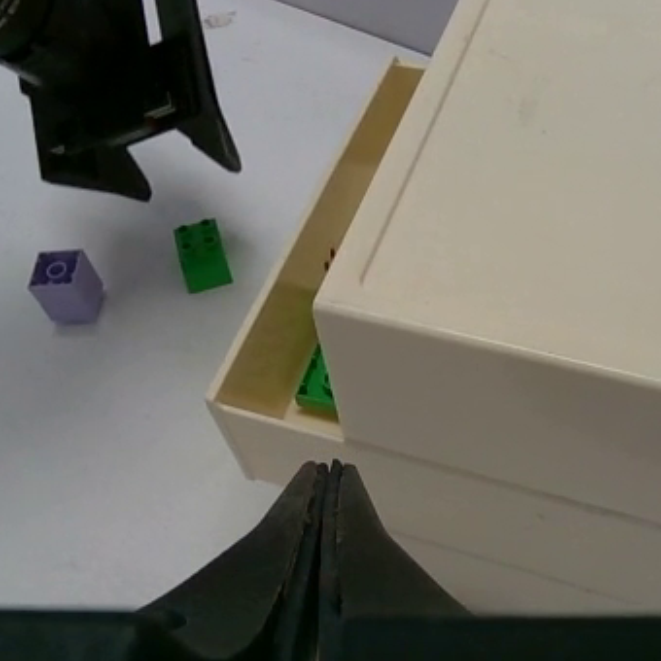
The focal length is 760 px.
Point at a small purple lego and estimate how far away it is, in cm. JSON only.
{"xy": [65, 280], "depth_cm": 50.3}
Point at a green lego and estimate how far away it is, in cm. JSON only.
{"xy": [199, 245], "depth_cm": 53.2}
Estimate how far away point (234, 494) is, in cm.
45.1
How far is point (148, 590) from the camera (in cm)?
42.5
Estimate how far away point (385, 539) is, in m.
0.106
